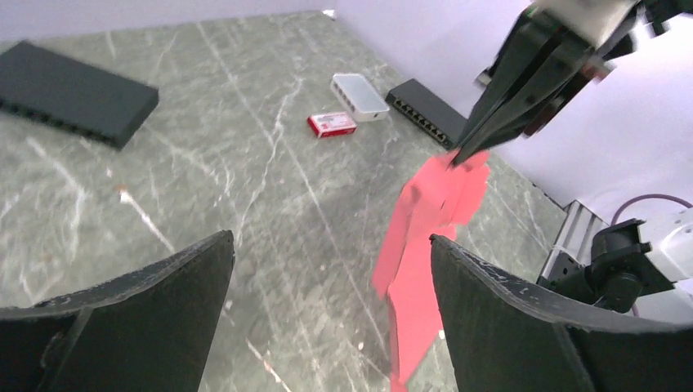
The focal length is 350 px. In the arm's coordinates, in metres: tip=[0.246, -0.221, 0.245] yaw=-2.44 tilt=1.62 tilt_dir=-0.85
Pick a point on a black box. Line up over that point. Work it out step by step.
Black box: at (59, 91)
Where the gripper would land: (246, 381)
Error right in the image ≈ -0.269 m
Error up in the image ≈ 0.264 m
Image right, in the arm's axes = (cos(yaw), sin(yaw)) = (cos(-2.44), sin(-2.44)) = (-0.764, -0.645)
Image up, in the arm's axes = (-sin(yaw), cos(yaw)) = (0.645, -0.764)
Move = error right × image right + error up × image up = -0.269 × (-0.764, -0.645) + 0.264 × (0.645, -0.764) = (0.376, -0.028) m
Target = tip + move = (0.246, -0.221) + (0.376, -0.028) = (0.622, -0.249) m
Length of the move = √(0.376² + (-0.028)²) = 0.377 m
Lined up to begin with (within 0.02 m)? 0.377 ≥ 0.02, so no
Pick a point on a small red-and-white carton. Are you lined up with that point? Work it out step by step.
Small red-and-white carton: at (330, 124)
Where the gripper would land: (246, 381)
Error right in the image ≈ 0.054 m
Error up in the image ≈ 0.371 m
Image right, in the arm's axes = (cos(yaw), sin(yaw)) = (cos(-2.44), sin(-2.44)) = (-0.764, -0.645)
Image up, in the arm's axes = (-sin(yaw), cos(yaw)) = (0.645, -0.764)
Move = error right × image right + error up × image up = 0.054 × (-0.764, -0.645) + 0.371 × (0.645, -0.764) = (0.198, -0.318) m
Target = tip + move = (0.246, -0.221) + (0.198, -0.318) = (0.444, -0.539) m
Length of the move = √(0.198² + (-0.318)²) = 0.375 m
Lined up (within 0.02 m)? 0.375 ≥ 0.02, so no
